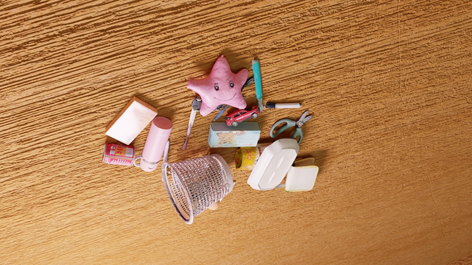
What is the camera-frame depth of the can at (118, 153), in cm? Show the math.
Edges: (103, 152), (134, 156)
Real span across the line of sight ≈ 10.1 cm
Span in pixels = sqrt((134 - 103)^2 + (156 - 152)^2) = 31 px
Focal length ≈ 340 px
Depth = focal length * real span / span in pixels = 340 * 10.1 / 31 = 110.8 cm
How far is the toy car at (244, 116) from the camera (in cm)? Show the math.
Edges: (225, 121), (258, 107)
Real span across the line of sight ≈ 11.9 cm
Span in pixels = sqrt((258 - 225)^2 + (121 - 107)^2) = 36 px
Depth = focal length * real span / span in pixels = 340 * 11.9 / 36 = 112.4 cm
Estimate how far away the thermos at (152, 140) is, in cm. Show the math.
Edges: (167, 117), (142, 169)
Real span across the line of sight ≈ 18.7 cm
Span in pixels = sqrt((167 - 142)^2 + (169 - 117)^2) = 58 px
Depth = focal length * real span / span in pixels = 340 * 18.7 / 58 = 109.6 cm
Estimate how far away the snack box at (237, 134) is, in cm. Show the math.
Edges: (208, 135), (260, 134)
Real span across the line of sight ≈ 17.8 cm
Span in pixels = sqrt((260 - 208)^2 + (135 - 134)^2) = 52 px
Depth = focal length * real span / span in pixels = 340 * 17.8 / 52 = 116.4 cm
